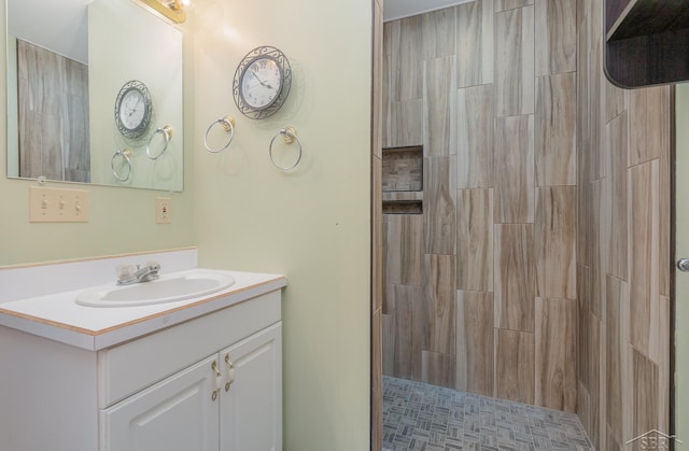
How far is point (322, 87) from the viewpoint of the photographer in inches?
52.9

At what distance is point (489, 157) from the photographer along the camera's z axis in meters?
2.07

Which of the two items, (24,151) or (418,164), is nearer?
(24,151)

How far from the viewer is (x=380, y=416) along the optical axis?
1.41m

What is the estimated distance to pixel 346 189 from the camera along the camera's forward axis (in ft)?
4.32

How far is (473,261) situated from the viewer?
212 centimetres

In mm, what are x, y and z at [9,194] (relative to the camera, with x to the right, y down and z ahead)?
(-1055, -98, 998)

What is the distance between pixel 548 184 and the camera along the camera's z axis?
6.34ft

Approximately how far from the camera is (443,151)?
2193 mm

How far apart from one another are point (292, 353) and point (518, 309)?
146cm

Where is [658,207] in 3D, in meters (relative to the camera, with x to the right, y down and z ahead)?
(1.01, -0.06, 1.02)

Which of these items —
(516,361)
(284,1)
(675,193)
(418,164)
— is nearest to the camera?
(675,193)

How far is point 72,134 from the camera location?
1.16m

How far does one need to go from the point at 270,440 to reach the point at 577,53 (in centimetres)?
257

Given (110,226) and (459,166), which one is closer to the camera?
(110,226)

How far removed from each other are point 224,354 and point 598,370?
5.64ft

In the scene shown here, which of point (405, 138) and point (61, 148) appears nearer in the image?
point (61, 148)

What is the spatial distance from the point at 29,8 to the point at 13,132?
1.45ft

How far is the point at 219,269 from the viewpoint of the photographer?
1551 mm

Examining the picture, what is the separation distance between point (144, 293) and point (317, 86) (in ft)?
3.56

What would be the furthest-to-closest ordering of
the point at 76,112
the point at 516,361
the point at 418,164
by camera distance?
the point at 418,164 → the point at 516,361 → the point at 76,112

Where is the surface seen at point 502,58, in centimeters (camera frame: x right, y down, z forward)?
(101, -107, 203)

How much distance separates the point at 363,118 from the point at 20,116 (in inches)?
45.7
